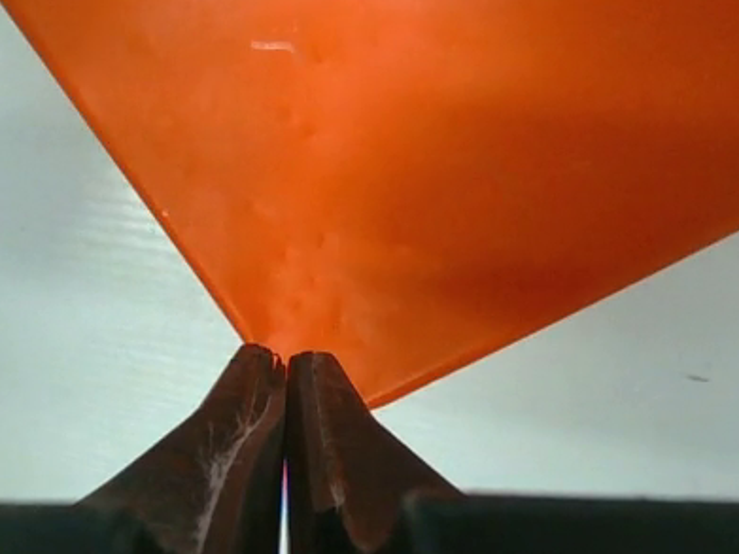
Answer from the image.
Comparing the spot at pixel (53,430) with the spot at pixel (295,445), the object at greater depth is the spot at pixel (53,430).
Measured from the camera, the closer of the spot at pixel (208,16) and the spot at pixel (354,494) is the spot at pixel (354,494).
A string stretched from the spot at pixel (709,363) to the spot at pixel (53,430) would measure 22.5 cm.
Between the spot at pixel (681,150) and the spot at pixel (709,363), the object deeper in the scene is the spot at pixel (709,363).
The distance between the camera and the spot at pixel (613,93) comes out to 15.5 cm.
